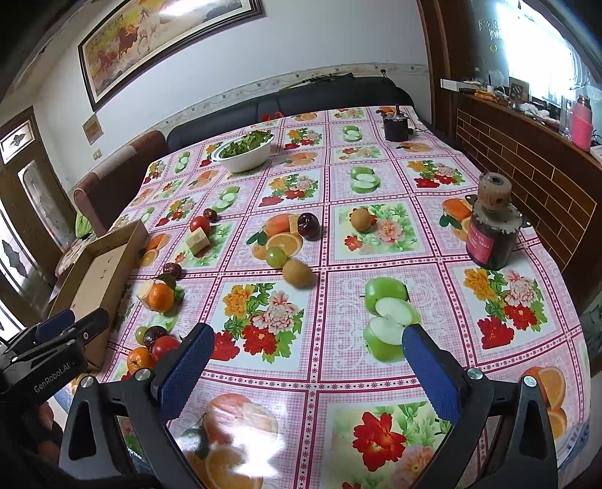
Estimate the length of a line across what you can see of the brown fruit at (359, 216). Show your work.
Real size ≈ 2.8 cm
Edges: (357, 208), (364, 231)
Apparent size = sqrt((364 - 357)^2 + (231 - 208)^2) = 24 px
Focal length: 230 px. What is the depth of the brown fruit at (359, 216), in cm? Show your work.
Depth = focal length * real size / apparent size = 230 * 2.8 / 24 = 26.8 cm
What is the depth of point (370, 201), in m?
0.305
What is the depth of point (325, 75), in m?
1.300
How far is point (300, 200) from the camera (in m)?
0.344
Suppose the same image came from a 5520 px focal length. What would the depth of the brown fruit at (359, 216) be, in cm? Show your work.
Depth = focal length * real size / apparent size = 5520 * 2.8 / 24 = 644.0 cm
